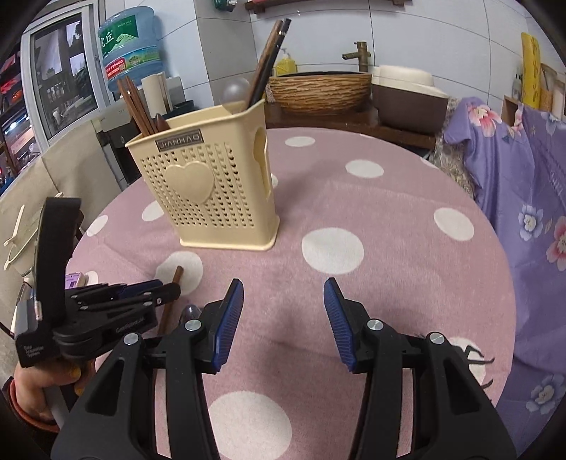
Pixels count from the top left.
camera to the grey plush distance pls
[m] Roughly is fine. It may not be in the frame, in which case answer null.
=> null
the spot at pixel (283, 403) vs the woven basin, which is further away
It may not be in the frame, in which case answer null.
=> the woven basin
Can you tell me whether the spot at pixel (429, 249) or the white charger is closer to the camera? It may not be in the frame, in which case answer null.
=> null
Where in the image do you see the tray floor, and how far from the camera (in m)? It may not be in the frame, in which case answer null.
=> null
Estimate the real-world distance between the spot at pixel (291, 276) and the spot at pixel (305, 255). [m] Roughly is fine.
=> approx. 0.03 m
